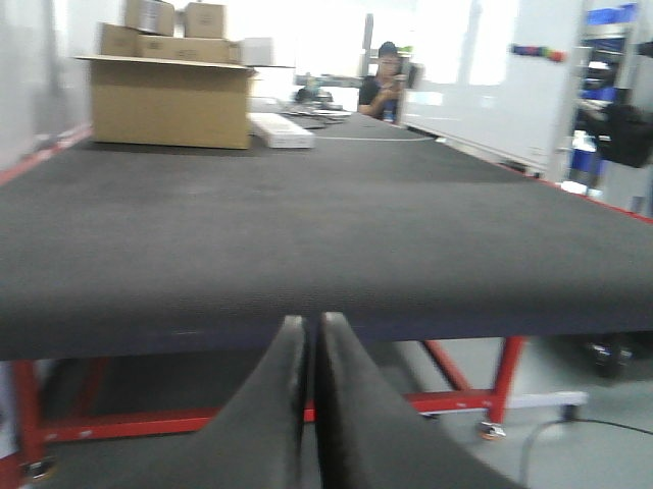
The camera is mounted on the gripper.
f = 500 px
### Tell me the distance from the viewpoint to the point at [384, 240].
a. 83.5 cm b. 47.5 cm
a

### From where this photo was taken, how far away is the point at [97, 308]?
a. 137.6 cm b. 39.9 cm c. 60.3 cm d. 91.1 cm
c

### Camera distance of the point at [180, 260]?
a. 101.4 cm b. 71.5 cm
b

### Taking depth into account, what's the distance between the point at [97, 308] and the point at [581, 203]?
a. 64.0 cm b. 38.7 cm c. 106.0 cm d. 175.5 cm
c

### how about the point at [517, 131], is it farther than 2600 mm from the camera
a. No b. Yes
a

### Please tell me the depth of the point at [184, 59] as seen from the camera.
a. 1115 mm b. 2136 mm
a

